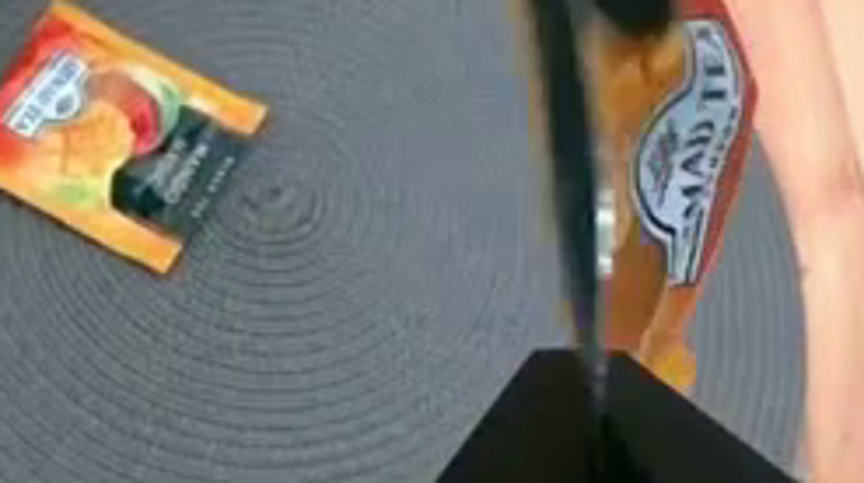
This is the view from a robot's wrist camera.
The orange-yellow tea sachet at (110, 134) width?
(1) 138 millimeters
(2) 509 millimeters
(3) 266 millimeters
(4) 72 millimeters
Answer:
4
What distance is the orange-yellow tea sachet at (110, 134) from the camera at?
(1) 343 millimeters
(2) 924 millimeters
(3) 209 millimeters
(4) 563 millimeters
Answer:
1
